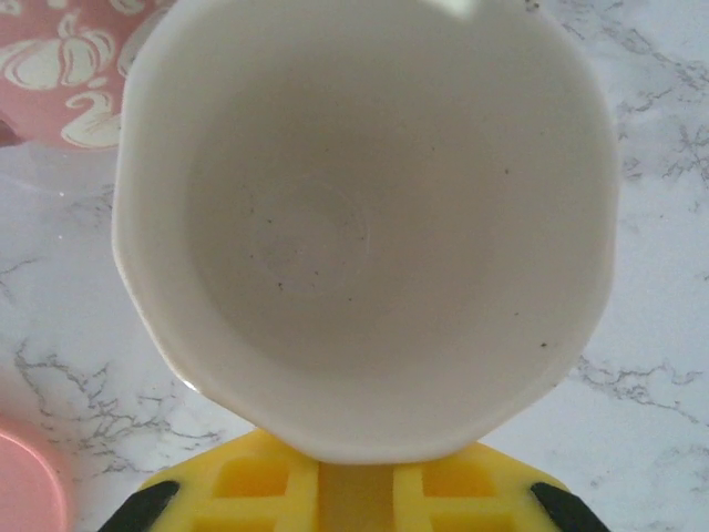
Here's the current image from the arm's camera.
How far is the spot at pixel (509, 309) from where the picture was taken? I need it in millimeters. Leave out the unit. 83
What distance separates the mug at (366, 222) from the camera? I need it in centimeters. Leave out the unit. 14.2
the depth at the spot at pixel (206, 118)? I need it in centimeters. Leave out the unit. 7.5
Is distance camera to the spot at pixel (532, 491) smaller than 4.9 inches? yes
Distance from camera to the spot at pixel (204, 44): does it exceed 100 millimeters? no
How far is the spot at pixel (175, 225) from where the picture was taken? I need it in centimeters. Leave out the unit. 6.8
